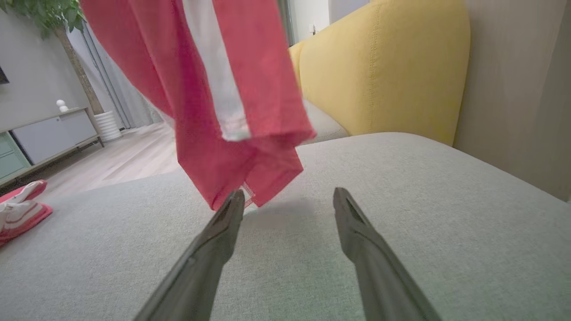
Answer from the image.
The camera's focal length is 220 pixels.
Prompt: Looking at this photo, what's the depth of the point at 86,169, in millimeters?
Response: 1934 mm

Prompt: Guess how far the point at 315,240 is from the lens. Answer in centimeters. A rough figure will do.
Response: 24 cm

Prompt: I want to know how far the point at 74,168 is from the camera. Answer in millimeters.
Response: 2047 mm

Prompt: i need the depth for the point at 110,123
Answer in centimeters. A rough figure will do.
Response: 280 cm

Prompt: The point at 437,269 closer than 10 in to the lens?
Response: yes

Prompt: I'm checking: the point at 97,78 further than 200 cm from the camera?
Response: yes

